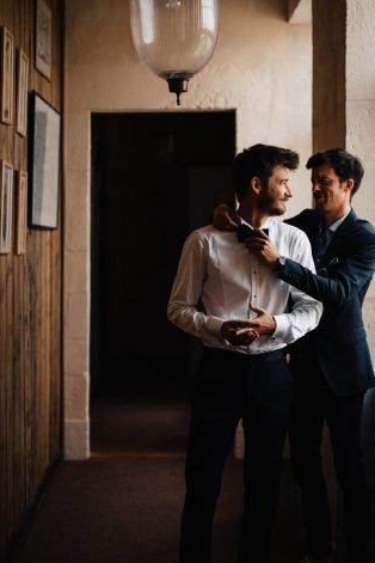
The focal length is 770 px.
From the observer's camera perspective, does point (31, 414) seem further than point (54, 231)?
No

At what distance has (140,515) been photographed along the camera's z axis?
3657 mm

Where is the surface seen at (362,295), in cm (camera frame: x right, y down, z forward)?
(65, 5, 284)

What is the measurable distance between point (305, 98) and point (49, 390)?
89.8 inches

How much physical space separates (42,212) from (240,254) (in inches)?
67.0

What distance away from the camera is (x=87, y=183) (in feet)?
15.2

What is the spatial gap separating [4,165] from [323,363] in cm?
142

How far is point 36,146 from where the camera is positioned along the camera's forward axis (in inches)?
145

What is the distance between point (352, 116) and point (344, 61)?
8.9 inches

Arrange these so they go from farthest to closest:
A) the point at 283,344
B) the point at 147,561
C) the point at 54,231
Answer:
the point at 54,231, the point at 147,561, the point at 283,344

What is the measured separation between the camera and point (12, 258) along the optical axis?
3.22 meters

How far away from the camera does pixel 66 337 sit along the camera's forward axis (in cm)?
467

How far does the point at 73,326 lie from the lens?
466 centimetres

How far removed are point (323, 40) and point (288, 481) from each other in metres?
2.30

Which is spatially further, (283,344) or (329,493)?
(329,493)

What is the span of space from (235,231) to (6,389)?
1.24m

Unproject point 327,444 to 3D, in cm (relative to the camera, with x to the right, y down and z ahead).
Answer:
(60, 70, 329)

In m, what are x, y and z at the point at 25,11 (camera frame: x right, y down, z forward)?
(-0.74, -1.23, 3.50)

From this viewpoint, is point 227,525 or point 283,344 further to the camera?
point 227,525

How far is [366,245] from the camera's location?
105 inches

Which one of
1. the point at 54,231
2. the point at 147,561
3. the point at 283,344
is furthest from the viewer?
the point at 54,231

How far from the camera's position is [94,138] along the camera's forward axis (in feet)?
17.8

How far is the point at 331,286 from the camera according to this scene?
2519 mm
